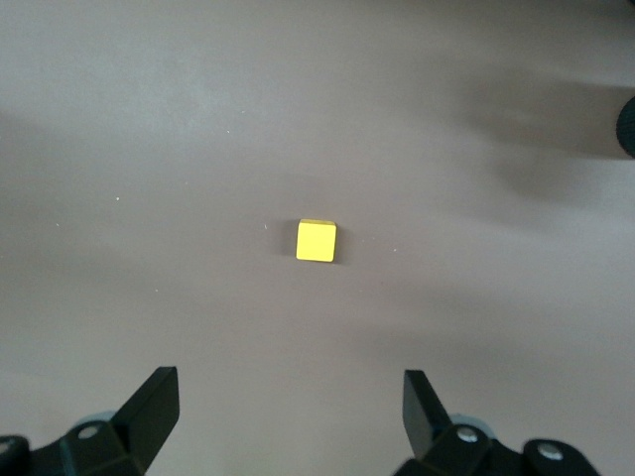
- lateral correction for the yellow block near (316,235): Right by 0.9 cm.
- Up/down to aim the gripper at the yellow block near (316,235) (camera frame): Up.
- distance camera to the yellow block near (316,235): 51.4 cm.
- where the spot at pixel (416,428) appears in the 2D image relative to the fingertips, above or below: Below.
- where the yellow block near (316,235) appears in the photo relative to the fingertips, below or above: Above.
